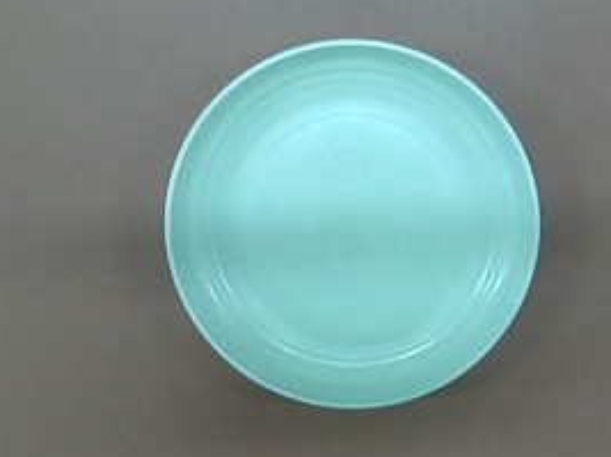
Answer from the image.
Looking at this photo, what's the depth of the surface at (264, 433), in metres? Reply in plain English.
The distance between the lens and the surface at (264, 433) is 0.52 metres.
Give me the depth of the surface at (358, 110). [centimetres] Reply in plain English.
From where the picture was taken, the surface at (358, 110) is about 48 centimetres away.
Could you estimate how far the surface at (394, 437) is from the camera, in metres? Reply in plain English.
The surface at (394, 437) has a depth from the camera of 0.52 metres.
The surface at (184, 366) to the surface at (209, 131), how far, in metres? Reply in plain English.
The estimated distance from the surface at (209, 131) to the surface at (184, 366) is 0.14 metres.
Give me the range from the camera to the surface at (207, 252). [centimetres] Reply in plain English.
The surface at (207, 252) sits 49 centimetres from the camera.
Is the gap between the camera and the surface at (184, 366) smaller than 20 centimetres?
no
